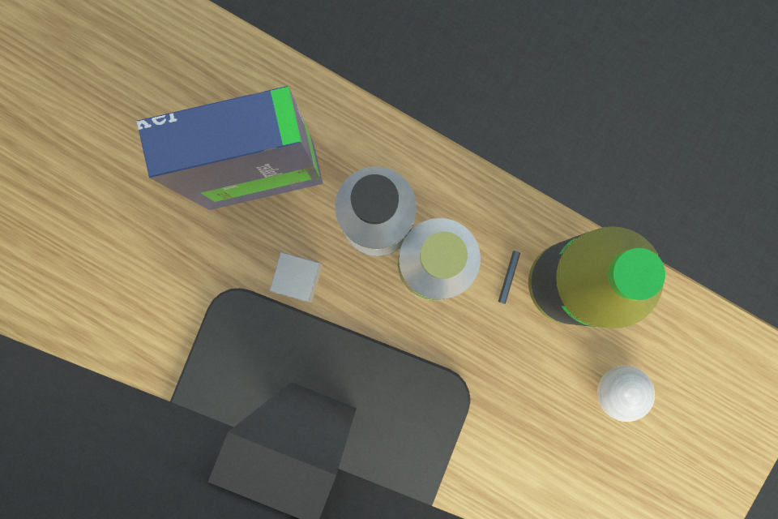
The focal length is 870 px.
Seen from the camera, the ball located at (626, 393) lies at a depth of 0.648m.
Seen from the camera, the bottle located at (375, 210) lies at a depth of 0.540m.
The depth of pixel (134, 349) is 0.691m.
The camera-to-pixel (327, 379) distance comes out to 0.680m.
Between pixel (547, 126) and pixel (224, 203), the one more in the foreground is pixel (224, 203).
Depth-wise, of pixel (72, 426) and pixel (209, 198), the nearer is pixel (72, 426).
